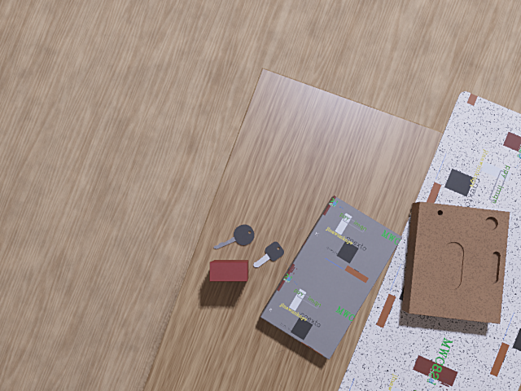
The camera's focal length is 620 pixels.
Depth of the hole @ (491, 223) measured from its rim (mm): 7mm
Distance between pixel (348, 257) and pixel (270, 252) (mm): 106mm
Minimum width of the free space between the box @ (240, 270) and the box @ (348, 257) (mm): 39mm
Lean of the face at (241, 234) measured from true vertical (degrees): 90°
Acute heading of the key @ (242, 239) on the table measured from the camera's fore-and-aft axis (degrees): 60°
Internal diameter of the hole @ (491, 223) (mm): 17mm
